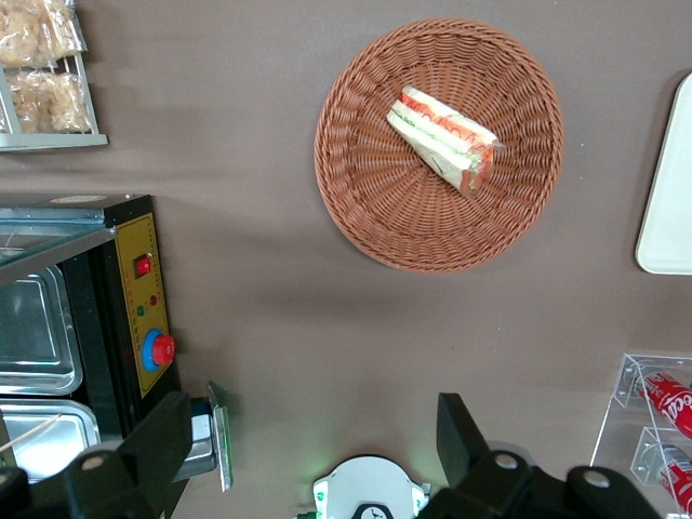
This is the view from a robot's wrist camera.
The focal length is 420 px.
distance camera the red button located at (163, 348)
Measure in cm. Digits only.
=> 57.0
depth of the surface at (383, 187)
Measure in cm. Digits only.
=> 55.3
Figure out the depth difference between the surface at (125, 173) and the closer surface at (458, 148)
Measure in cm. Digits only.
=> 14.0
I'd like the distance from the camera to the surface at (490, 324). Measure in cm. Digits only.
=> 62.0
